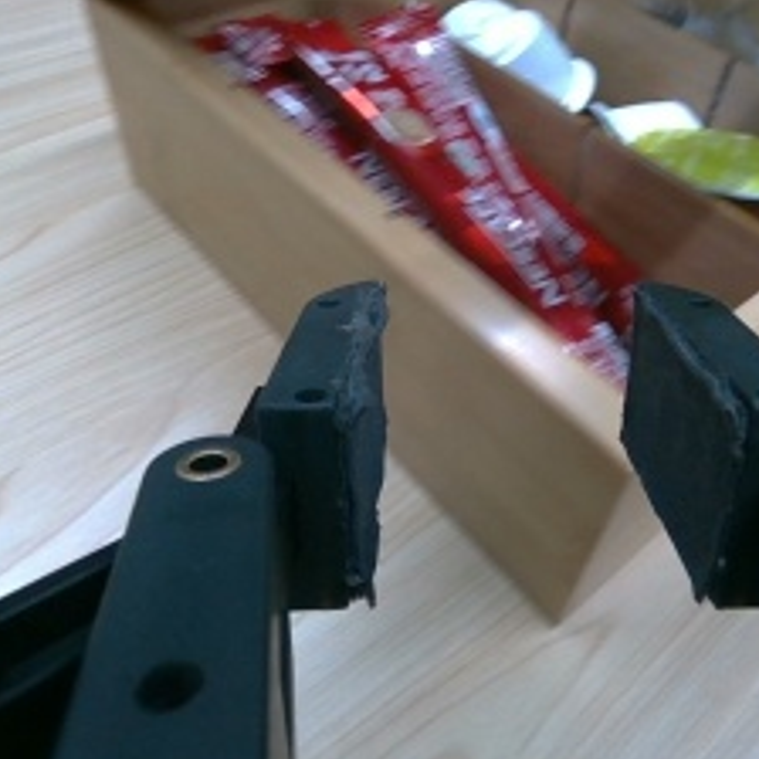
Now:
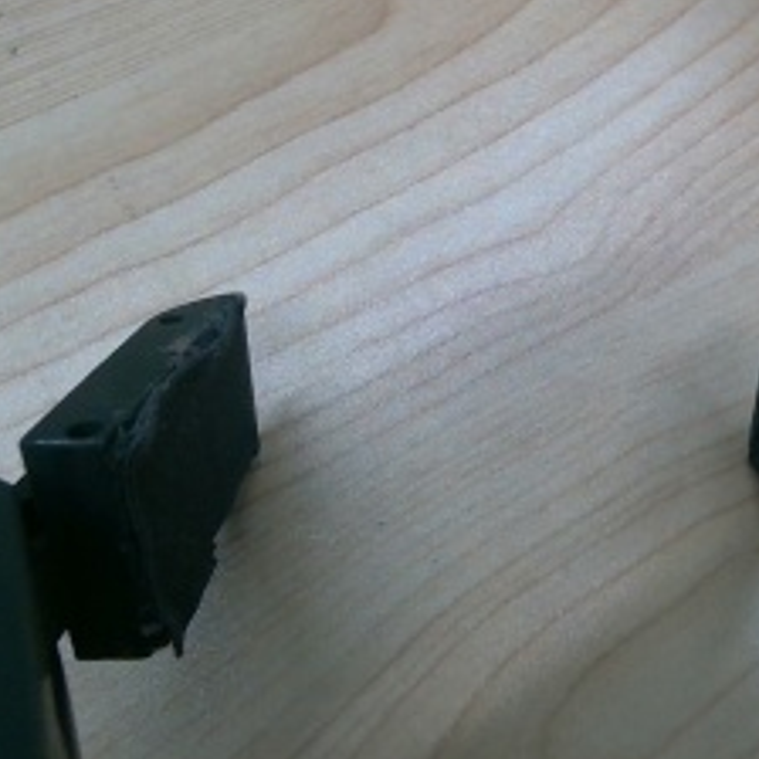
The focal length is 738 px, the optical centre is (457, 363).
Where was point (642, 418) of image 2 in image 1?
out of view
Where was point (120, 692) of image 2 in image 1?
out of view
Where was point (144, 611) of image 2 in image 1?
on the gripper
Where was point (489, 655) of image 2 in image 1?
out of view
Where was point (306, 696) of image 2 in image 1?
out of view
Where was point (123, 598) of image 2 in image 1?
on the gripper
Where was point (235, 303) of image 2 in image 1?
on the gripper
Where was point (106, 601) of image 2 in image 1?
on the gripper
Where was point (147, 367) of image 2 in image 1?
on the gripper
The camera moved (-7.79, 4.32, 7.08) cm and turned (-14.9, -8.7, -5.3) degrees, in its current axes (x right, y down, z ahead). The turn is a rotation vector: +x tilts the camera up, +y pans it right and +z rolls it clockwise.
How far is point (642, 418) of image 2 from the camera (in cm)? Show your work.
Same point in image 1: out of view, so can't triangulate
Depth ≈ 10.5 cm
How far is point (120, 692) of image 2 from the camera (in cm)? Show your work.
Same point in image 1: out of view, so can't triangulate
Depth ≈ 8.9 cm
